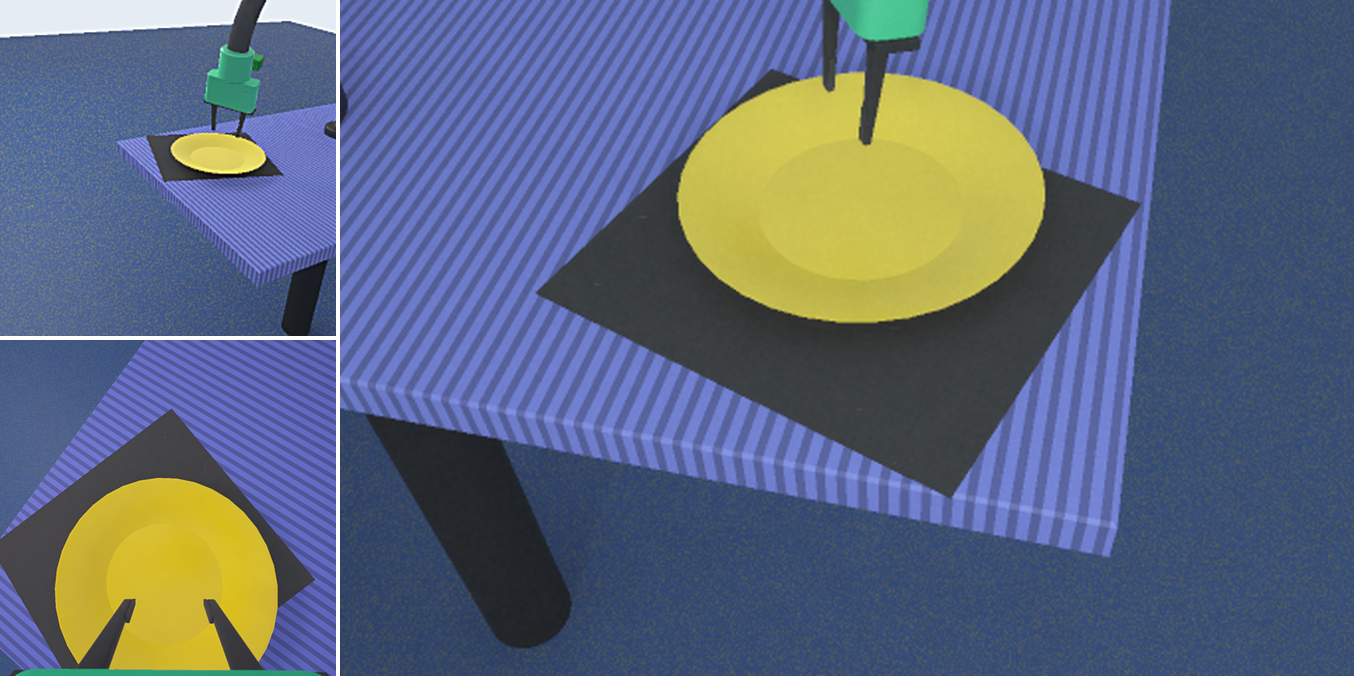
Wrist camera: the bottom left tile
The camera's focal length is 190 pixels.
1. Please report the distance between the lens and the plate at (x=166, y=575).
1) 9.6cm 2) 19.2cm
2
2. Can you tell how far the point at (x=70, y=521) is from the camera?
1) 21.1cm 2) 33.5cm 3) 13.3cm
1
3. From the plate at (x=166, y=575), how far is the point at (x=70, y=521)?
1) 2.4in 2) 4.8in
2
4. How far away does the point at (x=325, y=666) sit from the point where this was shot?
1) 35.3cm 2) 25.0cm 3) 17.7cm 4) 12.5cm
3
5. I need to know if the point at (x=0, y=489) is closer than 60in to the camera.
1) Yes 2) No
1
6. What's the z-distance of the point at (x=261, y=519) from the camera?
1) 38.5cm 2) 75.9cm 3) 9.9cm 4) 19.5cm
4
